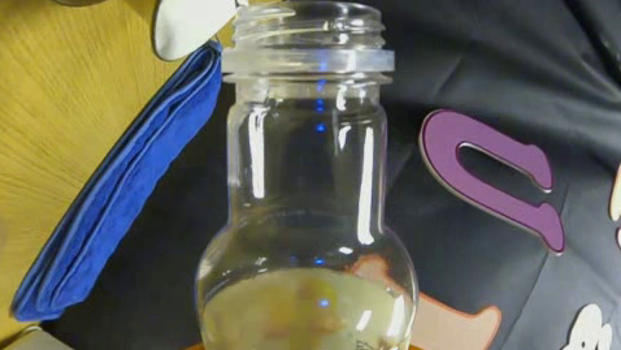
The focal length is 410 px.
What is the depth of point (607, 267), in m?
0.80
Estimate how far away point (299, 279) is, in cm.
8.9
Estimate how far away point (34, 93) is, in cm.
17.2
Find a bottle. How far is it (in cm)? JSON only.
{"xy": [307, 293], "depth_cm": 8.8}
